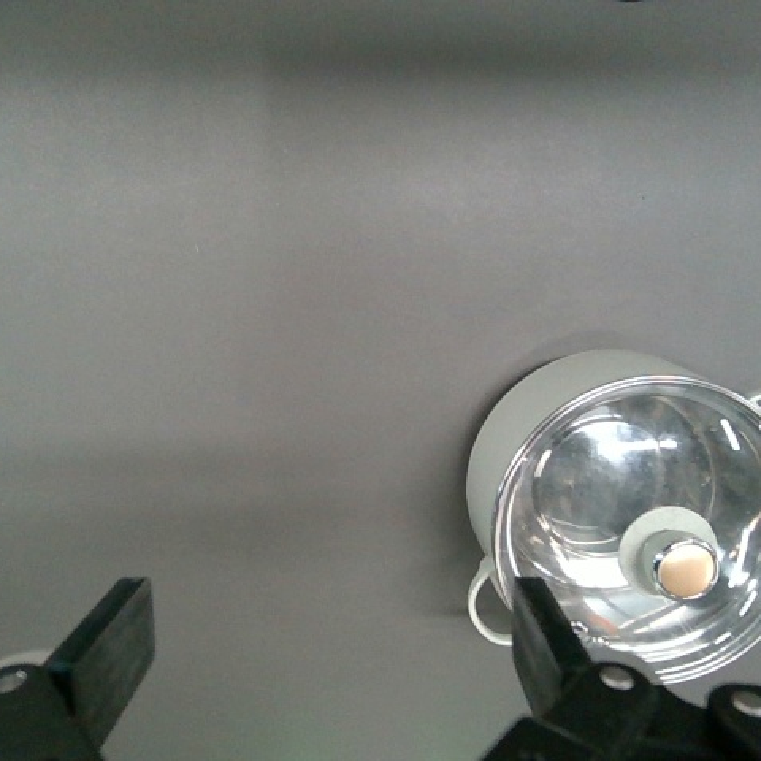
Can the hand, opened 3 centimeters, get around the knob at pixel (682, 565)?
no
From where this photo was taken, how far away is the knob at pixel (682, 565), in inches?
16.1 inches
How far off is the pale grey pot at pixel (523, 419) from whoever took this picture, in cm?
49.5 centimeters
